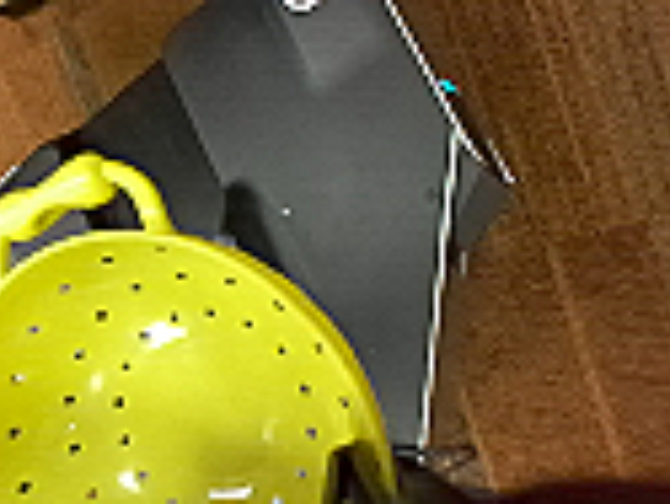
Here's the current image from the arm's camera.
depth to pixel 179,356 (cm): 15.8
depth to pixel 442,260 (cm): 44.3
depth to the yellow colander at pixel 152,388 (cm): 15.6
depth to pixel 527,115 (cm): 68.7
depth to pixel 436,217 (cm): 44.1
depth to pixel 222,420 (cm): 15.7
